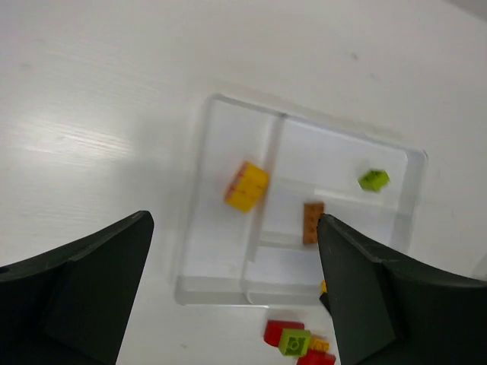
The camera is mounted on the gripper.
Input: Would the fingertips overshoot the small red plastic brick at [275, 327] if the gripper advanced 20 mm?
Output: no
Input: Does the distance from the fingertips to the yellow lego at [249, 184], in a straight line, come to more than 170 mm?
Output: yes
Input: Looking at the image, is the small red plastic brick at [275, 327] to the left or to the right of the gripper's fingertips?
Output: right
